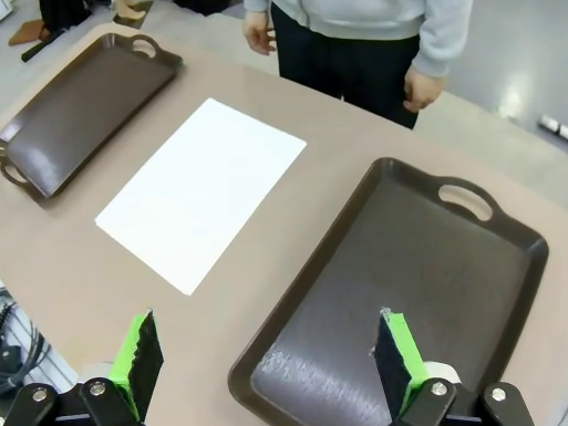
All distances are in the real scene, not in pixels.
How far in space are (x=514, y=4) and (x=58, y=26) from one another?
3.31 m

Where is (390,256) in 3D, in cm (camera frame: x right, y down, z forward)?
(14.1, 5.7, 51.5)

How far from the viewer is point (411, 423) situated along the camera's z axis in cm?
8.2

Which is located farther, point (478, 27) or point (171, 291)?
point (478, 27)

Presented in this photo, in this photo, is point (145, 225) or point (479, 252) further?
point (145, 225)

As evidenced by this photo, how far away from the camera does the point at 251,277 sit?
0.53 meters

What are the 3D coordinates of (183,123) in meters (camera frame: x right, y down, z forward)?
(-0.176, -0.157, 0.673)

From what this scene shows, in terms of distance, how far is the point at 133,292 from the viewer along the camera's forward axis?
535 millimetres

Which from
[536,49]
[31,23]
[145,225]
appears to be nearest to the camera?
[145,225]

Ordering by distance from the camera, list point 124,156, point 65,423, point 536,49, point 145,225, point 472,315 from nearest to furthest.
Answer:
point 65,423 → point 472,315 → point 145,225 → point 124,156 → point 536,49

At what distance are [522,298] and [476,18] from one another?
2225 mm

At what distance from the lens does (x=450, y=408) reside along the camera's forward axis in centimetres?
8.9

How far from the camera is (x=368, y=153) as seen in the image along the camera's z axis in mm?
602

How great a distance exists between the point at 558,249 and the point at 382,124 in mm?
343

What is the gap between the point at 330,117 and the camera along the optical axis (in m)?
0.64

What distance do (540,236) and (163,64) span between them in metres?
0.74

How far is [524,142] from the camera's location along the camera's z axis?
1.60 metres

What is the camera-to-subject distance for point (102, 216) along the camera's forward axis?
60.0 cm

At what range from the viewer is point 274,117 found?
65.5 centimetres

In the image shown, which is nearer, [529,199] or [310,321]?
[310,321]

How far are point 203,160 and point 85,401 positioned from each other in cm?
56.5

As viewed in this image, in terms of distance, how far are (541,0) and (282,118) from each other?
2.73 meters

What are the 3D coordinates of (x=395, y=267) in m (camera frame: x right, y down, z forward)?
(0.147, 0.071, 0.507)
